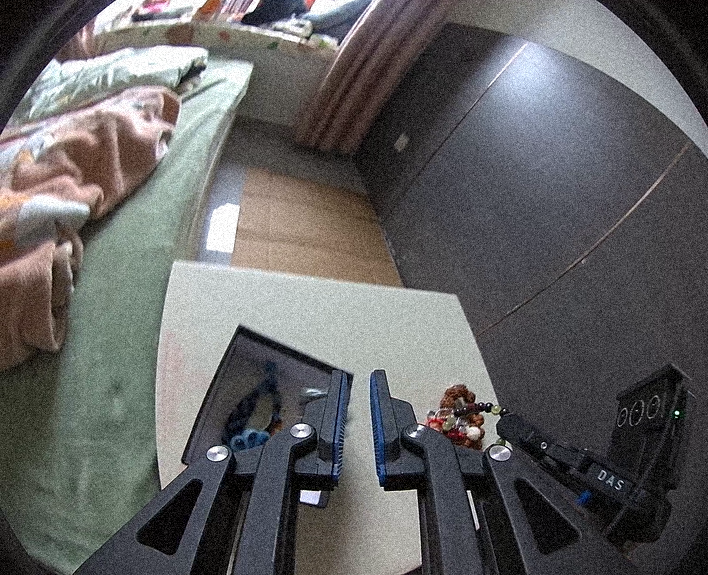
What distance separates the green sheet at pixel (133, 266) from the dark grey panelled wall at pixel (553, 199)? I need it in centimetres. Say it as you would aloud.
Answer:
Ninety-one centimetres
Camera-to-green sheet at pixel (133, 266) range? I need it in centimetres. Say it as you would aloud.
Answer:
Twenty-two centimetres
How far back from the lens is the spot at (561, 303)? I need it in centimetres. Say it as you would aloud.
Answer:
Fifty-six centimetres
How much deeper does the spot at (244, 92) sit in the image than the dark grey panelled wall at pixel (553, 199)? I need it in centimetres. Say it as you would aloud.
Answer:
Twenty-seven centimetres
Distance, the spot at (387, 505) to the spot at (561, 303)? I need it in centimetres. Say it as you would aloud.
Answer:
Sixty-four centimetres
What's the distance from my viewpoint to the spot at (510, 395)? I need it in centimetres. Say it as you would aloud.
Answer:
Sixty-six centimetres
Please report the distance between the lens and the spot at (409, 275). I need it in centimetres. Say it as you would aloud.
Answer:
One hundred eleven centimetres
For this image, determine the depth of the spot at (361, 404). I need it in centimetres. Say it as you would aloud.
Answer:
Twenty-eight centimetres
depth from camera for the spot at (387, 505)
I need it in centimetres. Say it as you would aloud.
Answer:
Twenty-two centimetres
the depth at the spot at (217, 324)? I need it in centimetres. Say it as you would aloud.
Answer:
Twenty-five centimetres
